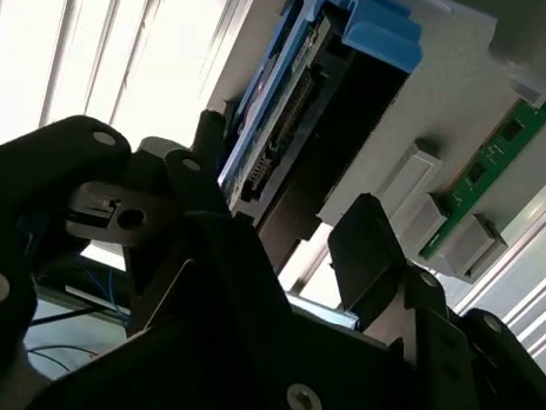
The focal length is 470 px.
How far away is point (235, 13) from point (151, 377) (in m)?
0.22

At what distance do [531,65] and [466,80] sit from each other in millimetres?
149

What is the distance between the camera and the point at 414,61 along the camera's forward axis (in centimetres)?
9.9

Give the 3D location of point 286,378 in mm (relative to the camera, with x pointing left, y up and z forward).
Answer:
(-2, -25, 66)

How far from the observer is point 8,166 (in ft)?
0.27

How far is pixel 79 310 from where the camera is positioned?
1.20m

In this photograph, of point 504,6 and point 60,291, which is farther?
point 60,291

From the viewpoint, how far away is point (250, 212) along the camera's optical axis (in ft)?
0.43

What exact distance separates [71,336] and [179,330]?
1423 mm

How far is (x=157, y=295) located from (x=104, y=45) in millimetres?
203

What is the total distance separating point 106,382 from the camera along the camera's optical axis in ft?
0.20

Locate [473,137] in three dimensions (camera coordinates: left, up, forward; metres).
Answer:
(-0.116, 0.039, 0.275)

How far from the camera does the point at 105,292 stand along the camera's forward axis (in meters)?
1.24

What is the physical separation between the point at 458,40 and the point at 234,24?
0.12 metres

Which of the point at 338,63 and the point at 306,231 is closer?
the point at 338,63

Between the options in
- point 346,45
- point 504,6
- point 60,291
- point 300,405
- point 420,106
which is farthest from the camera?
point 60,291

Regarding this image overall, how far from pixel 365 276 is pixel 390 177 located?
163 mm

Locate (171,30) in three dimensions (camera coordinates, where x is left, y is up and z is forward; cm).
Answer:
(5.6, 9.5, 25.2)

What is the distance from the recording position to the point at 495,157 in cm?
26.3

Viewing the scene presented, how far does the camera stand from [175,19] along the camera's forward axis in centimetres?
24.9

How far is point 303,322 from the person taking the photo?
0.09 meters

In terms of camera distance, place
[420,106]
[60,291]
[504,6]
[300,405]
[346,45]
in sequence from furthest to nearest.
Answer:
[60,291]
[420,106]
[504,6]
[346,45]
[300,405]
